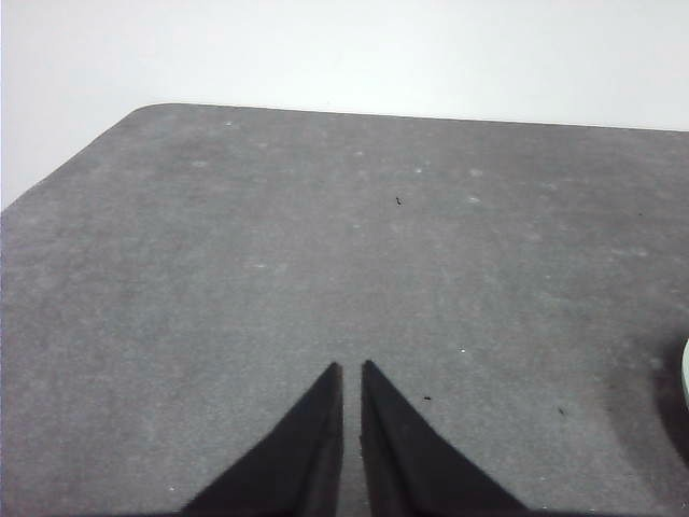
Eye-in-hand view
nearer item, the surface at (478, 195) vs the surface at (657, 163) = surface at (478, 195)
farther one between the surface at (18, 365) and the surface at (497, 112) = surface at (497, 112)
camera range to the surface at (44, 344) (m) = 0.29
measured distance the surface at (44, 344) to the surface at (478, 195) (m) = 0.39
